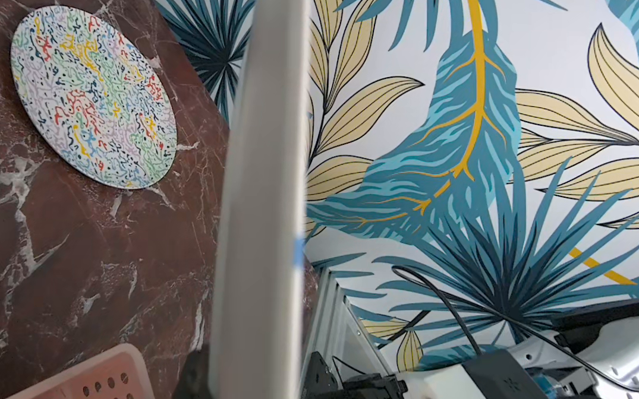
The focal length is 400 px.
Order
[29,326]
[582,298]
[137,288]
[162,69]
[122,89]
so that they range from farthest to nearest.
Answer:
[582,298], [162,69], [122,89], [137,288], [29,326]

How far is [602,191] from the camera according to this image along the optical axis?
764 millimetres

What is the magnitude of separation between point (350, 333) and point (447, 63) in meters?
0.518

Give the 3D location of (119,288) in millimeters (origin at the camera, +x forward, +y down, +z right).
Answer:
(407, 91, -215)

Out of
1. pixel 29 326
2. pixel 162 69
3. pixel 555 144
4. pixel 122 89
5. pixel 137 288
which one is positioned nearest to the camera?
pixel 29 326

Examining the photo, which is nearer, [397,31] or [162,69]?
[162,69]

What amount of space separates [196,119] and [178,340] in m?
0.352

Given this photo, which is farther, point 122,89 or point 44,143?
point 122,89

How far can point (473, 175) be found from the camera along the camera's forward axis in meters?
0.782

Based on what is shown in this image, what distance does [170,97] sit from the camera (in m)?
0.617

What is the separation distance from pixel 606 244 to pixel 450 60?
38.1 centimetres

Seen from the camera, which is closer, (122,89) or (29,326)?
(29,326)

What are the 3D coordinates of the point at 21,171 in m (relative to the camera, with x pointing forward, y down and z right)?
(0.340, -0.023, -0.294)

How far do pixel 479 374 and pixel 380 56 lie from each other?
23.18 inches

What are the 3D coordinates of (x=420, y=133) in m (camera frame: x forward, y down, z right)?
(0.764, -0.115, 0.169)

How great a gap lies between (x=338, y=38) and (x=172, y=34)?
31.1cm

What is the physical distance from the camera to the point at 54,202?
36.4 cm

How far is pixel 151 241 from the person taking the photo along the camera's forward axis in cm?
47.5

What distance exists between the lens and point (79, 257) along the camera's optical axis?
0.374 m

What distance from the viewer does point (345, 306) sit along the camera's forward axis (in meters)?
0.914

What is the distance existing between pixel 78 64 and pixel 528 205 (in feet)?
2.465

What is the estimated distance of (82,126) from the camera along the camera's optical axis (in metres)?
0.422

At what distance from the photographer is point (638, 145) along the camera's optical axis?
28.64 inches
